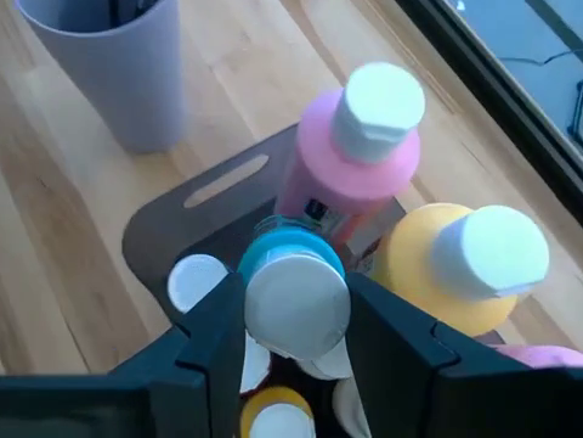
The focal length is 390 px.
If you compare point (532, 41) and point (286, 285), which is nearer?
point (286, 285)

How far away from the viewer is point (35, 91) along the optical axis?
29.2 cm

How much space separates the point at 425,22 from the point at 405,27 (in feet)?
0.06

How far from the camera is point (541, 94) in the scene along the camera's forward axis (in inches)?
56.55

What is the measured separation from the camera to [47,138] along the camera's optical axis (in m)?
0.28

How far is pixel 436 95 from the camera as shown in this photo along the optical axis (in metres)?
0.34

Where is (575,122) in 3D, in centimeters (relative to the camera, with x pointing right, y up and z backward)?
(96.7, 33.1, -141.9)

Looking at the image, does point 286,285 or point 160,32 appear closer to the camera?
point 286,285

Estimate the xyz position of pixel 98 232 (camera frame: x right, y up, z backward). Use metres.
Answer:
(-0.136, -0.010, -0.267)

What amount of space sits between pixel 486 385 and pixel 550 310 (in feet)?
0.98

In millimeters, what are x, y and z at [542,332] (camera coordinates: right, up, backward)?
(176, -80, -290)

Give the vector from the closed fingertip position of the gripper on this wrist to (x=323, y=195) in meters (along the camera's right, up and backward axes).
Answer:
(0.011, 0.028, -0.047)

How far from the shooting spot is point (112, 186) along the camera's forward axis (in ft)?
0.91

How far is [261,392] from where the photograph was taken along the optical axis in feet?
0.58

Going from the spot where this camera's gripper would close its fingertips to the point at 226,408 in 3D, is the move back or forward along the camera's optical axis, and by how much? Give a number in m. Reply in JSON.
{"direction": "back", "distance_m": 0.038}

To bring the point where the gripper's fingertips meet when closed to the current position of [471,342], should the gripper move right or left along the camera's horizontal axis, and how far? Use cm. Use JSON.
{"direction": "right", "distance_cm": 2.8}

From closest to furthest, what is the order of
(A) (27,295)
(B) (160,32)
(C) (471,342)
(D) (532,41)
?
(C) (471,342)
(B) (160,32)
(A) (27,295)
(D) (532,41)

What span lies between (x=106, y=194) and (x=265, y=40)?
0.607ft

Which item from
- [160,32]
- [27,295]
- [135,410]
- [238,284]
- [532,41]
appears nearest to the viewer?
[135,410]

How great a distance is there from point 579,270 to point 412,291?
244mm

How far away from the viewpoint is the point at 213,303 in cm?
8.1

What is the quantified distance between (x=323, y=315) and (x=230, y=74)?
0.27 meters

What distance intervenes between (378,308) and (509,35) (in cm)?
176.1

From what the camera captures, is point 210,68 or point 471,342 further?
point 210,68

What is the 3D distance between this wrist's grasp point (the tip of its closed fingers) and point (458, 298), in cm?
5.8

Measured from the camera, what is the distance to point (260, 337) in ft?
0.32

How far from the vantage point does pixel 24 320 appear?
243 mm
